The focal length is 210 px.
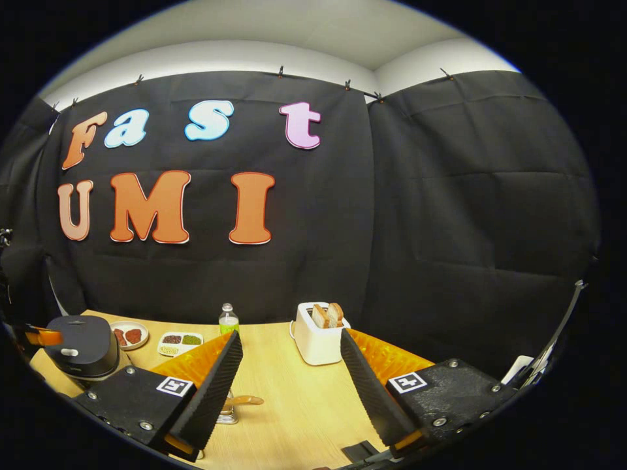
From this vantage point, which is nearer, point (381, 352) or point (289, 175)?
point (381, 352)

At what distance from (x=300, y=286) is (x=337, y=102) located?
1.10 metres

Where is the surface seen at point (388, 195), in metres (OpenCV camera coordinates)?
(0.364, -0.213, 0.938)

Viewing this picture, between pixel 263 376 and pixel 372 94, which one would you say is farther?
pixel 372 94

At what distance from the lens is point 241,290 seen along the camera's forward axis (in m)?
0.81

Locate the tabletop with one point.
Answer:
(292,398)

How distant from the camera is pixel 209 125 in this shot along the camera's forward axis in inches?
26.81

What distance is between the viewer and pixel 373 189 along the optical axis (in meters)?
1.00

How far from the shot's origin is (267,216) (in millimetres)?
818

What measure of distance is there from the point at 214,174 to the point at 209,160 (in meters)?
0.07

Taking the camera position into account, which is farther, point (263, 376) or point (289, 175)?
point (289, 175)

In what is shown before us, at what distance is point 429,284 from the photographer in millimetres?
731

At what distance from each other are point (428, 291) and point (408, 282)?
107 mm

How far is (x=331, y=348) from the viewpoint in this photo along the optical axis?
1.678ft

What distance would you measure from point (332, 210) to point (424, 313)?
0.65 m

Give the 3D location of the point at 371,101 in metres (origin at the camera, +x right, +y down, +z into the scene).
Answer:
(0.385, -0.914, 0.986)

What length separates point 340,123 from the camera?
92.2cm

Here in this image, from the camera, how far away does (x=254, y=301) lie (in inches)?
32.76
